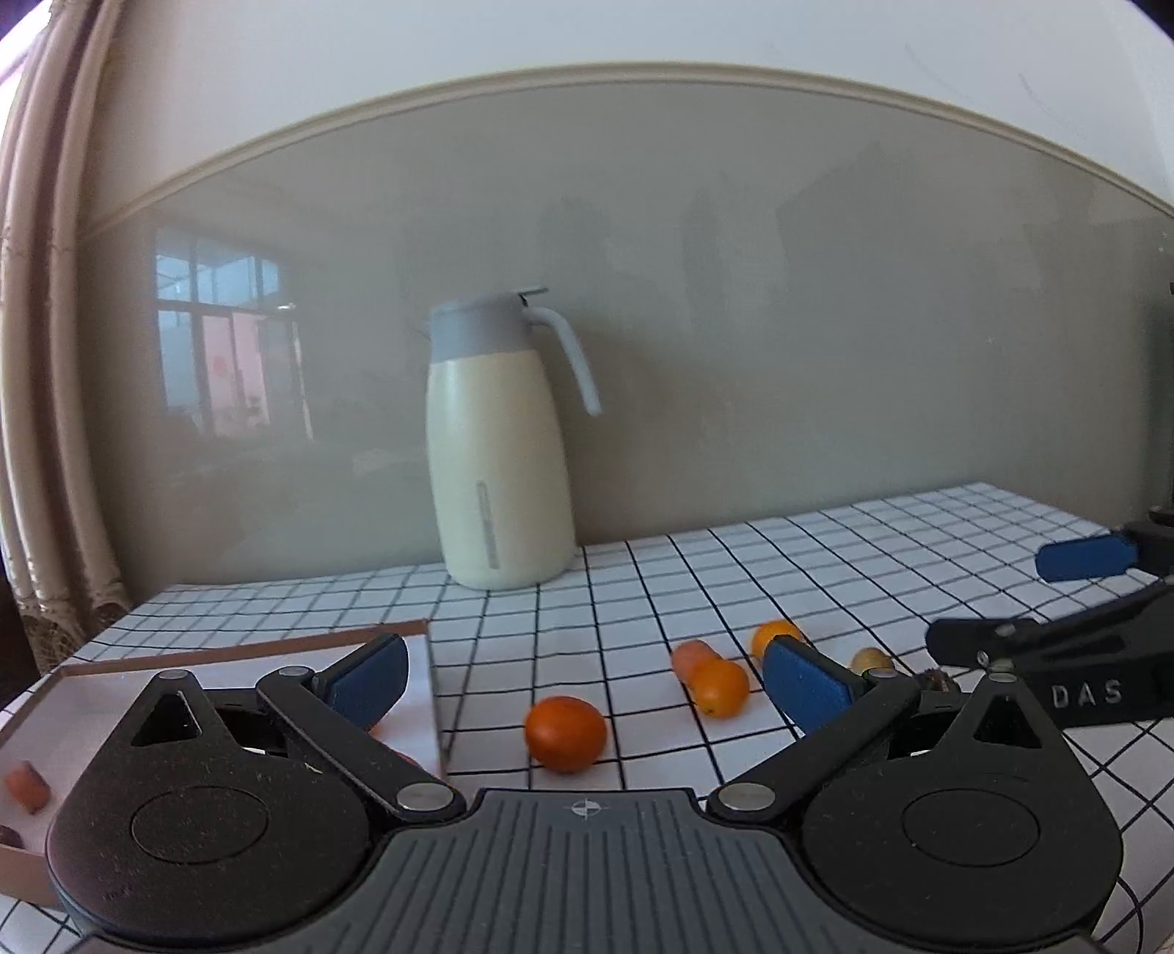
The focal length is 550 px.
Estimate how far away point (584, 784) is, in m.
0.254
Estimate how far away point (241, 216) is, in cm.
51.9
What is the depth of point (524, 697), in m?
0.338
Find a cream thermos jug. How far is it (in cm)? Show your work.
Pixel: (495, 442)
Opposite edges: (513, 293), (513, 587)
Size in pixels = 587 - 293 = 294 px
Real size ≈ 27.4 cm
Depth = focal length * real size / size in pixels = 550 * 27.4 / 294 = 51.3 cm
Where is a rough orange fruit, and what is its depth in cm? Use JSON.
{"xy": [564, 726], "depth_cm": 25.4}
